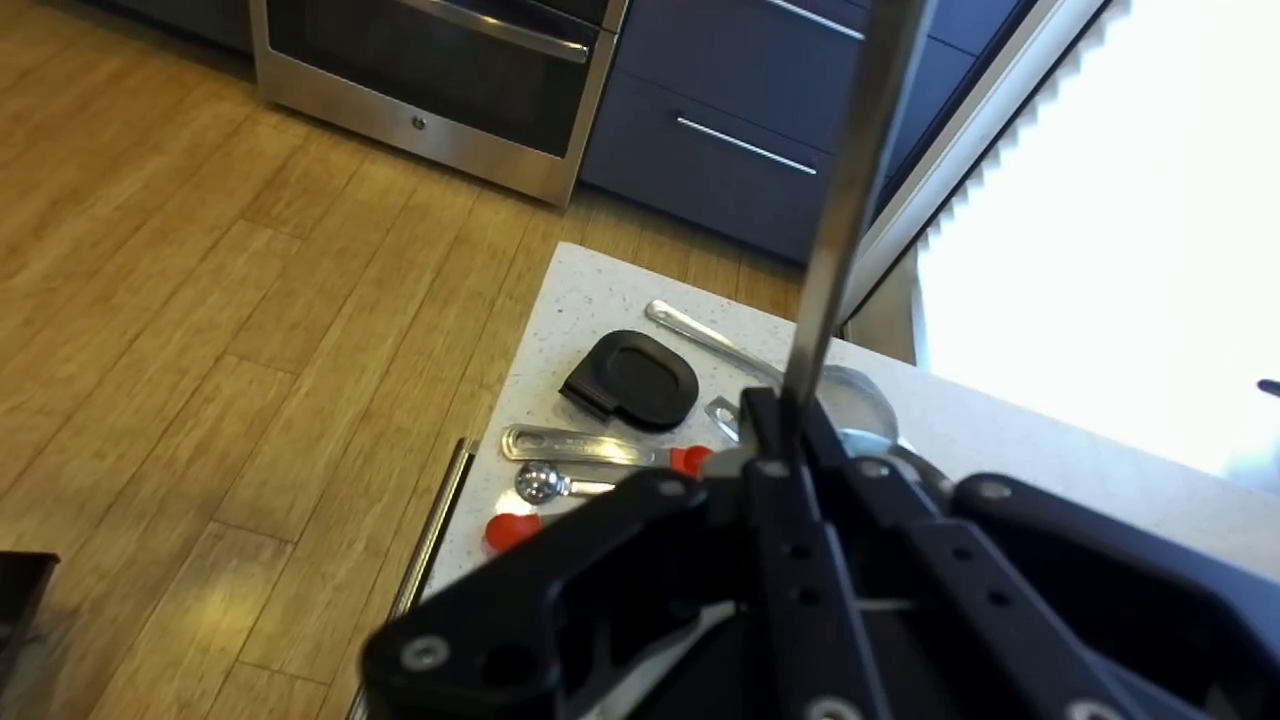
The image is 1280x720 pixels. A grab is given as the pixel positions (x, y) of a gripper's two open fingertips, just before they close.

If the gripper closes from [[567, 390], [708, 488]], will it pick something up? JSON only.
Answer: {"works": false, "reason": "finger_hits_object"}

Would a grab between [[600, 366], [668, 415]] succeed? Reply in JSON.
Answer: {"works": false, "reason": "too_narrow"}

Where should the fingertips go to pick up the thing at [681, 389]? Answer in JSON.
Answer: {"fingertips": [[563, 355], [705, 427]]}

